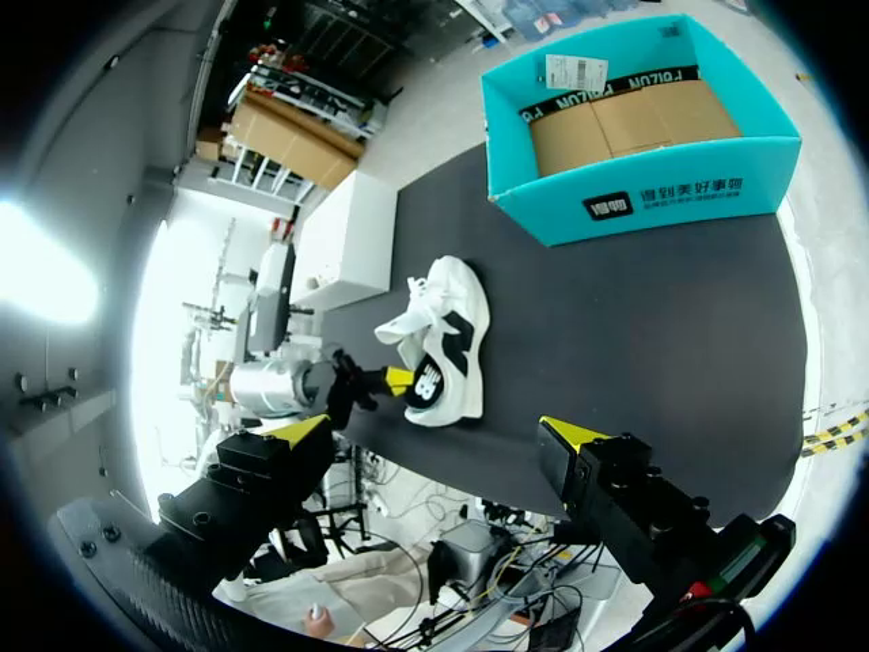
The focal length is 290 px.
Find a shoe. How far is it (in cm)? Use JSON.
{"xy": [439, 333], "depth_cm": 42.9}
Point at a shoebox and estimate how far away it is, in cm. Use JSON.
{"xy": [632, 125], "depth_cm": 30.5}
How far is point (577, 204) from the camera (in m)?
0.288
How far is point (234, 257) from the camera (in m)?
3.957
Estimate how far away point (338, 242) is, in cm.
80.5
